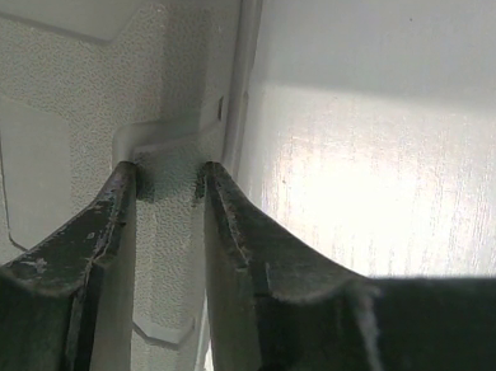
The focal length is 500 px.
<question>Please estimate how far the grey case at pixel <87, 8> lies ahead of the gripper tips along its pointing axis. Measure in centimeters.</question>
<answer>2.6 centimeters</answer>
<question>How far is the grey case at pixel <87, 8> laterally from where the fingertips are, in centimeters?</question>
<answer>left: 2.3 centimeters</answer>
